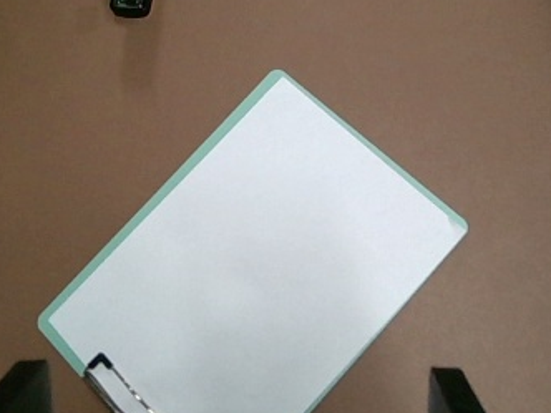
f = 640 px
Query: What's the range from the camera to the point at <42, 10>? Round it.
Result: 64 cm.
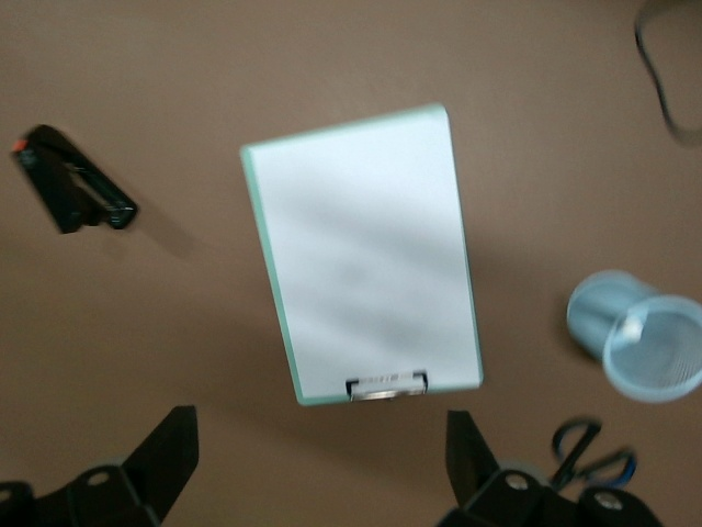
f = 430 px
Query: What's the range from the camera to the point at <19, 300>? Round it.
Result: 54 cm.
